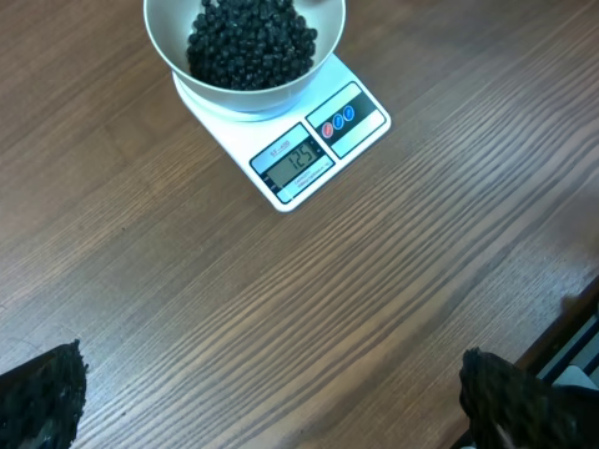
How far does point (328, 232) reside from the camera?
40.3cm

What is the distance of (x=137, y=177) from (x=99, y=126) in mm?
69

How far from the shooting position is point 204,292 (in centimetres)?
38.0

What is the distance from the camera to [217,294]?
380 mm

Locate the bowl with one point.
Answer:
[166, 44]

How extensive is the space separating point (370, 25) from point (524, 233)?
28.1 centimetres

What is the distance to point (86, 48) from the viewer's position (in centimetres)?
42.1

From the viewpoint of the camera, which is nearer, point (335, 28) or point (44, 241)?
point (335, 28)

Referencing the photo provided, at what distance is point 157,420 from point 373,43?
44.2cm

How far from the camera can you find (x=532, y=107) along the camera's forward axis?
0.454 metres

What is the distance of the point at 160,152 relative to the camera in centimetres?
40.4

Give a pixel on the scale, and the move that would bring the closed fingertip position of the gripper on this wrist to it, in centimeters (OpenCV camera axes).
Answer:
(318, 140), offset (2.4, -11.7, 30.6)

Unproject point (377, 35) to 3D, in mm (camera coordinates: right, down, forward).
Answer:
(87, -212, 456)

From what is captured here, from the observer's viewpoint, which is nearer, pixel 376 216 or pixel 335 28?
pixel 335 28

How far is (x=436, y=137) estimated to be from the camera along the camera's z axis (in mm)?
435

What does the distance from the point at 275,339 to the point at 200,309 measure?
0.248 ft

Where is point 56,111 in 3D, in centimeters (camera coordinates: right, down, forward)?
(-25.0, -11.6, 40.3)

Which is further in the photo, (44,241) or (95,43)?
(95,43)

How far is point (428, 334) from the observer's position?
39.2 cm
